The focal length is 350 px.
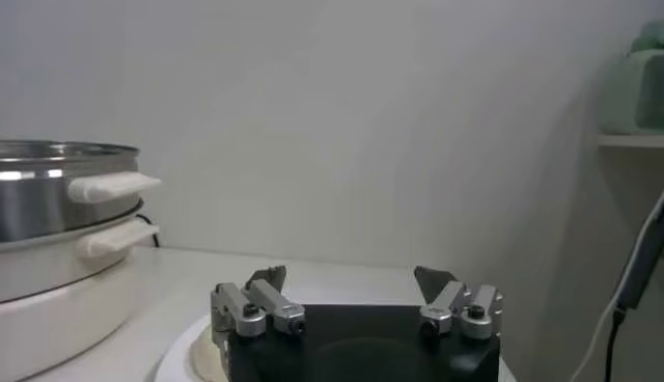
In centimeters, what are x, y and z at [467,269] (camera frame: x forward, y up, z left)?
(67.6, -14.6, -25.9)

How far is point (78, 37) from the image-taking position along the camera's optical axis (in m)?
0.653

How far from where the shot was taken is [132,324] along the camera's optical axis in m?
0.432

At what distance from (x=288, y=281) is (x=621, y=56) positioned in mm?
693

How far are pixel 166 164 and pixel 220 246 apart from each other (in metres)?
0.196

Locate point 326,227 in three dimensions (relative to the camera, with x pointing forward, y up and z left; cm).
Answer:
(68.1, -6.5, 1.9)

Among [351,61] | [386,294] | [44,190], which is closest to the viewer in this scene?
[44,190]

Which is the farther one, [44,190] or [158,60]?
[158,60]

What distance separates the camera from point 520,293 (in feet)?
2.215

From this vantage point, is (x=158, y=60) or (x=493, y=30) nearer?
(x=493, y=30)

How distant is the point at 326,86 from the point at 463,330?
551mm

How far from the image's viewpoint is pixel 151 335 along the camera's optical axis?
41.3 cm

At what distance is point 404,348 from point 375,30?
58.6 centimetres

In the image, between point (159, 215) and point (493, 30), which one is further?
point (159, 215)

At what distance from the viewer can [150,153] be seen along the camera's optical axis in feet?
2.244

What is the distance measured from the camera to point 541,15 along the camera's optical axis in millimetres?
581

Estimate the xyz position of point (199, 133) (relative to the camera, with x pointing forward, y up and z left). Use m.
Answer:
(0.667, 0.120, 0.265)

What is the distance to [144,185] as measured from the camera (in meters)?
0.377

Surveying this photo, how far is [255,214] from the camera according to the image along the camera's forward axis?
2.254 ft

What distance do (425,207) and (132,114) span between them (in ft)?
1.971

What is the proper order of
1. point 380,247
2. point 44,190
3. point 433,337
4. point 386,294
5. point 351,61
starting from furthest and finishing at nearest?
1. point 380,247
2. point 351,61
3. point 386,294
4. point 44,190
5. point 433,337

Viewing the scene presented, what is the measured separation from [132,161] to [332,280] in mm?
367

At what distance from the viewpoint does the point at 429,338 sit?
14.4cm
